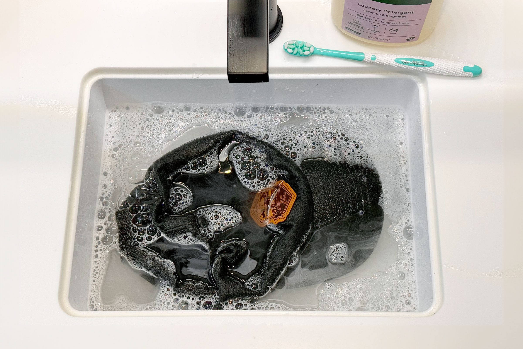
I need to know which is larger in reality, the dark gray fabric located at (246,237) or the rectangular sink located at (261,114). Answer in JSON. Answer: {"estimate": "rectangular sink"}
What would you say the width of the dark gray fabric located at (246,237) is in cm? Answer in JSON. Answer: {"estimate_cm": 16.9}
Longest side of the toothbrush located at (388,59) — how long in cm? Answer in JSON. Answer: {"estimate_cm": 18.8}
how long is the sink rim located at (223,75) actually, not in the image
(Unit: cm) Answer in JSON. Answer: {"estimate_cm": 33.6}
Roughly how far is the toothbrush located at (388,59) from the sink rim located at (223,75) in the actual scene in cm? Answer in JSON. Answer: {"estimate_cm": 16.0}
